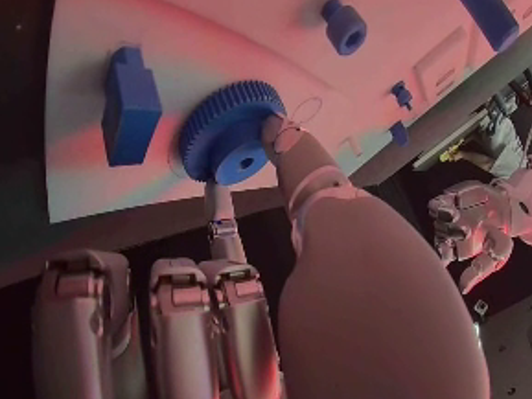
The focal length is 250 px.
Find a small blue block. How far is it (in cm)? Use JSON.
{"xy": [133, 111], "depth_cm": 5.6}
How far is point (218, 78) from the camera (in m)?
0.097
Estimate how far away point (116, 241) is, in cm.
16.9
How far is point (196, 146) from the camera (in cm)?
11.3
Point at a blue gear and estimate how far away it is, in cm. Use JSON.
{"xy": [218, 142], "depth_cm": 11.8}
